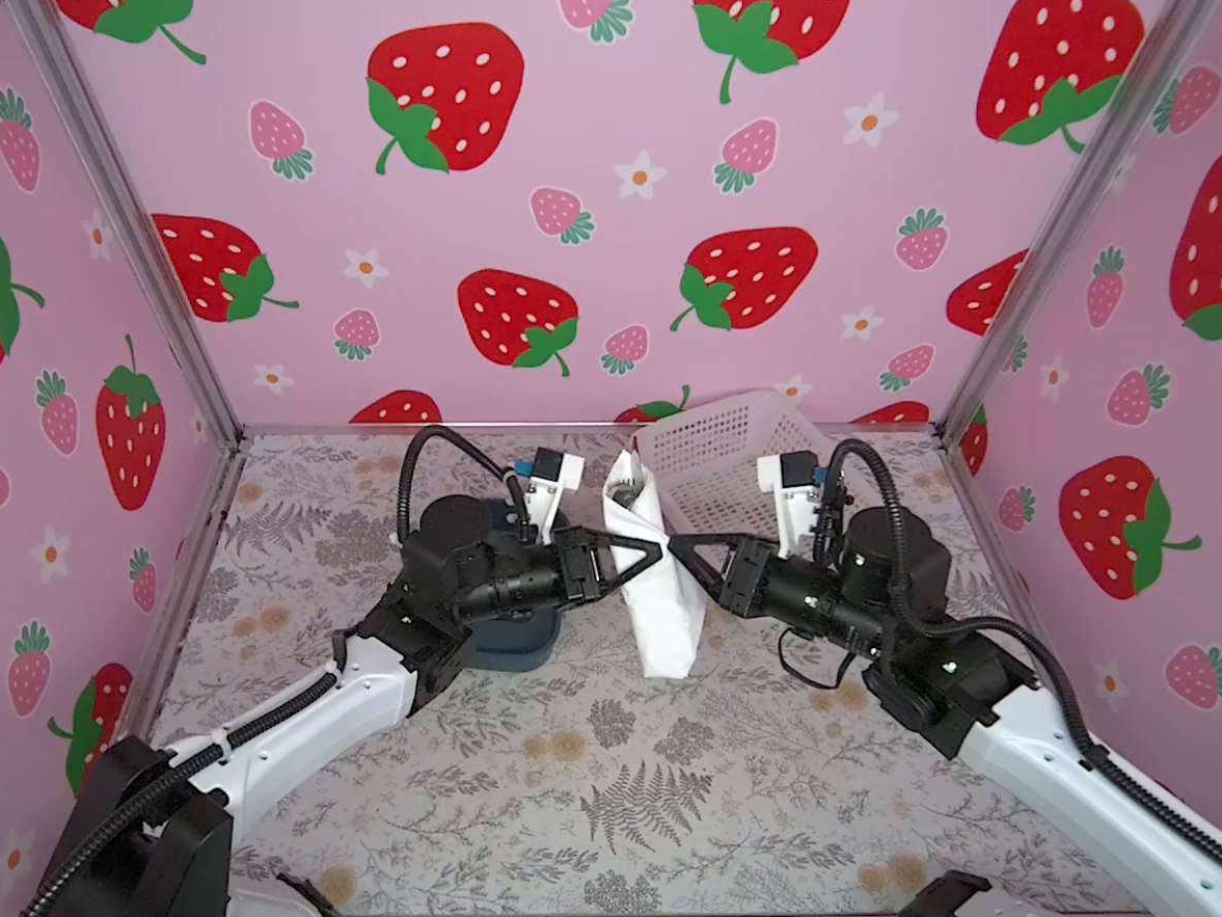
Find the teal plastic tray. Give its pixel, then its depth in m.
(521, 645), 0.914 m
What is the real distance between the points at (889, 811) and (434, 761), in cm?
52.4
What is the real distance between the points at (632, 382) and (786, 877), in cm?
72.4
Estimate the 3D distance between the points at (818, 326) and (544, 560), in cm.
70.5
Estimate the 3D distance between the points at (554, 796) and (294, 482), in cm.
62.5
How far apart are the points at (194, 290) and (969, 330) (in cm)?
113.7
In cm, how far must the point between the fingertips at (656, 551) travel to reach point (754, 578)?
11.2
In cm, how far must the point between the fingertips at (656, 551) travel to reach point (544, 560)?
11.2
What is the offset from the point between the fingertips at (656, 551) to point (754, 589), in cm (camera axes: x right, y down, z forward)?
6.7, 2.5, -8.7
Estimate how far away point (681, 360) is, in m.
1.183
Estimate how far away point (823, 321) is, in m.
1.128
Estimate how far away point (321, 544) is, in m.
1.103
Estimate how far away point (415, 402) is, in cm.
125.5
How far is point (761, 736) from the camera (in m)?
0.913
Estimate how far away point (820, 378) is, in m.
1.218
